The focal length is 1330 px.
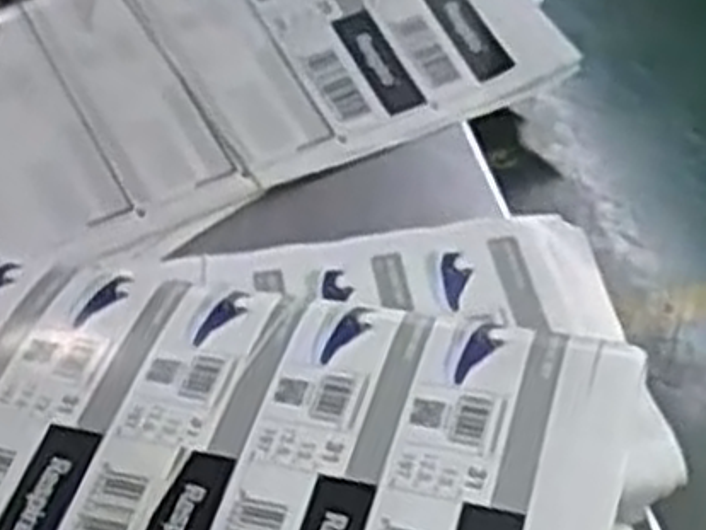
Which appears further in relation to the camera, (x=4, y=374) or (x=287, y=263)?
(x=287, y=263)

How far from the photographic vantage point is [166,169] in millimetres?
516

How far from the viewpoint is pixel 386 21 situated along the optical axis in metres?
0.567

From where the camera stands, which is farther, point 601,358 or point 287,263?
point 287,263

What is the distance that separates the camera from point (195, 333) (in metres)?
0.432

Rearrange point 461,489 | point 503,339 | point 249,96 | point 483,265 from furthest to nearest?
1. point 249,96
2. point 483,265
3. point 503,339
4. point 461,489

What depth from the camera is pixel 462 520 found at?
1.226ft

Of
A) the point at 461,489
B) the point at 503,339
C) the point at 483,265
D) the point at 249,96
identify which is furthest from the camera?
the point at 249,96

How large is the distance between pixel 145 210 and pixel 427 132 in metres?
0.119

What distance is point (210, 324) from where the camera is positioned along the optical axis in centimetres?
43.6

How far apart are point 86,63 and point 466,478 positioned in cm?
26.2

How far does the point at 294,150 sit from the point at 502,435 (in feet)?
0.592

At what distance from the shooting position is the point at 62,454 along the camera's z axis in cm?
40.1

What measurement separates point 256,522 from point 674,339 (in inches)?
7.49

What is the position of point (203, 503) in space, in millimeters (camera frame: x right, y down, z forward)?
(-43, 69, 384)

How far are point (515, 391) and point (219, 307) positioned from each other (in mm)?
108

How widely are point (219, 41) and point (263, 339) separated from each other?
172 millimetres

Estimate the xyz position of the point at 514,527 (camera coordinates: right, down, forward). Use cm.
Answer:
(4.5, 7.3, 36.9)

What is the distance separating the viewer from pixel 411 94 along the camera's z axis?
1.801ft

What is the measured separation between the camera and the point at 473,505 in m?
0.375

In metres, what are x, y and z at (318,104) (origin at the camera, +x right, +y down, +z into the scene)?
(-0.014, -0.065, 0.539)

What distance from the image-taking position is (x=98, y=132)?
1.721ft
